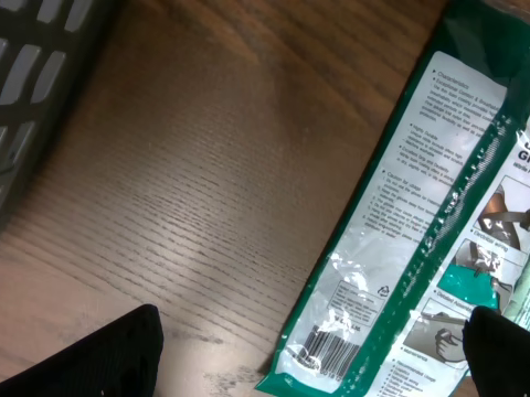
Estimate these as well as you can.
> I'd like to know the width of the printed barcode at (328, 353).
About 0.04 metres
> How far away from the viewer does the printed barcode at (328, 353) sit?
About 0.25 metres
